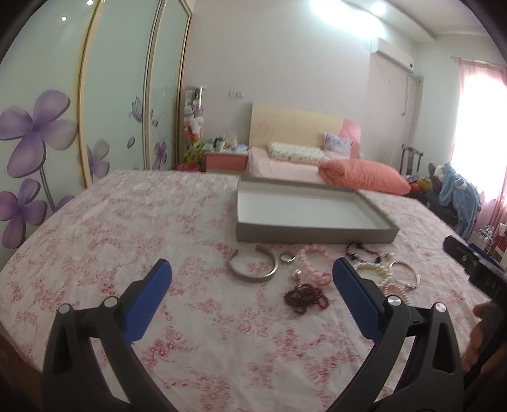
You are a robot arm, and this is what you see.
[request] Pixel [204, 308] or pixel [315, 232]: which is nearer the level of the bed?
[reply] Pixel [204, 308].
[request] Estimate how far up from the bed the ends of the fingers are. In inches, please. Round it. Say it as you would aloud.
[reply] Four inches.
